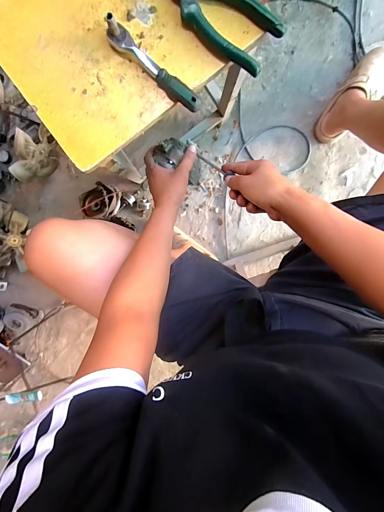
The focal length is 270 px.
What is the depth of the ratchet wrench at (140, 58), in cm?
35.0
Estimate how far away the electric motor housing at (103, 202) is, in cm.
79.8
